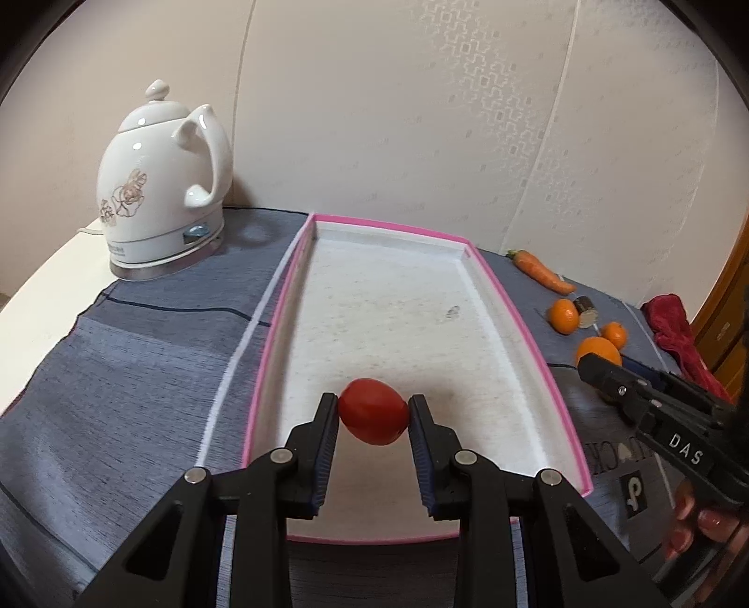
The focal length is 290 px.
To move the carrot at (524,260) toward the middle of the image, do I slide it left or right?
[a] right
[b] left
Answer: [b]
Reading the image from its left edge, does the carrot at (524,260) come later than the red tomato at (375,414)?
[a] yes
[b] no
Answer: [a]
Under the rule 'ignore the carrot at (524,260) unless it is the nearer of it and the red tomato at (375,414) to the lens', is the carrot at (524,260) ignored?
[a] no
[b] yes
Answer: [b]
